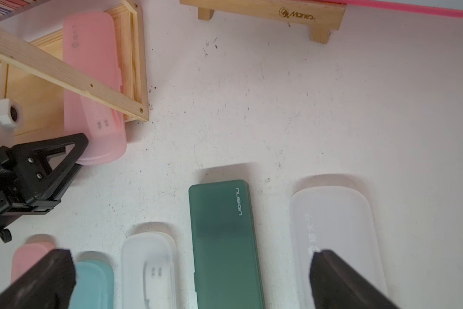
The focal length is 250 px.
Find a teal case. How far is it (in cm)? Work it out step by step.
Location: (228, 281)
Endpoints: (194, 269), (258, 262)
Apparent size = sqrt((258 - 194)**2 + (269 - 262)**2) = 64 px
Physical size ~ 7.0 cm
Depth = focal length * physical size / apparent size = 250 * 7.0 / 64 = 27.3 cm
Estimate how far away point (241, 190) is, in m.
0.277
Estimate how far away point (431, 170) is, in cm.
24.2
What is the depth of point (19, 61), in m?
0.190
